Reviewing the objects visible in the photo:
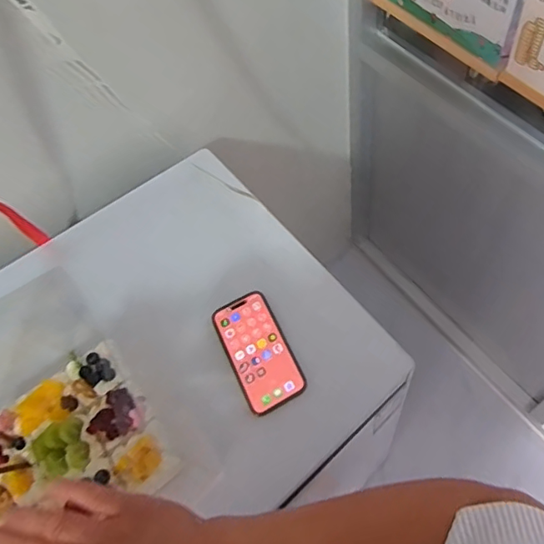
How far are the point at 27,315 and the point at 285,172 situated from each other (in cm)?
59.3

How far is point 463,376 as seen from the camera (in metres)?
1.425

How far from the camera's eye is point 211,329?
73.5cm

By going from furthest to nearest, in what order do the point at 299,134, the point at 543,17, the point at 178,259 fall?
the point at 299,134 → the point at 178,259 → the point at 543,17

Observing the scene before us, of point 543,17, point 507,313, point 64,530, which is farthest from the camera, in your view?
point 507,313

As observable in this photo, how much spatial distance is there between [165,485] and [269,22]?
0.705 meters

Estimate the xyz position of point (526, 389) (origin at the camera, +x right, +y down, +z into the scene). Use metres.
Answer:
(0.672, 0.308, 1.283)

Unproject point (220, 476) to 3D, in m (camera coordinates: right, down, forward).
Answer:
(-0.054, 0.239, 0.670)

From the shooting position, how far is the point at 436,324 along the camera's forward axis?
146.1cm

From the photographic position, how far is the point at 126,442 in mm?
636

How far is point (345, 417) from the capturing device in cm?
67.2

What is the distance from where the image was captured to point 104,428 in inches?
25.18

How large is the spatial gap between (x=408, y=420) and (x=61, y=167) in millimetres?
1160

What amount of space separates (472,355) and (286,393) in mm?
909

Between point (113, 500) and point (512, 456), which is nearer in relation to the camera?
point (113, 500)

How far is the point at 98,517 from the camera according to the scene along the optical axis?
415 millimetres

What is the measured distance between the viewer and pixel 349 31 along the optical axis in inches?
35.69

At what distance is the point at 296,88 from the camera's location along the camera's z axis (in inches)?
38.14

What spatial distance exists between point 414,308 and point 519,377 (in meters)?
0.347

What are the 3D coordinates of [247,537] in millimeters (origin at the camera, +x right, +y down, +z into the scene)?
(-13, 188, 407)

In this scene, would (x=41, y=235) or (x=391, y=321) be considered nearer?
(x=41, y=235)

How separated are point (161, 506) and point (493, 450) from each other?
120.1 cm

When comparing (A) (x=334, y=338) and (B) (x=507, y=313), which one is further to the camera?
(B) (x=507, y=313)
